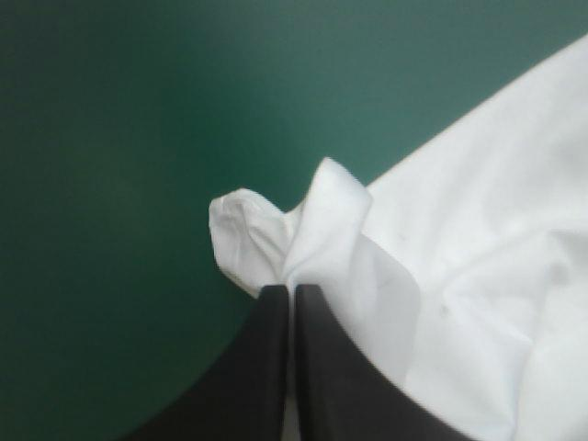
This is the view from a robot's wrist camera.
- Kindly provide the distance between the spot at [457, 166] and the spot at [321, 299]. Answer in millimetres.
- approx. 147 mm
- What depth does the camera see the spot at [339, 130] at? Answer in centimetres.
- approx. 25 cm
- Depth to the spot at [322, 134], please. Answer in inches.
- approx. 10 in
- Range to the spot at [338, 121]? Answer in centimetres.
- approx. 25 cm
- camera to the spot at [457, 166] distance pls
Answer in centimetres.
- approx. 23 cm
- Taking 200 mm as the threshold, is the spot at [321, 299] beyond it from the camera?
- no
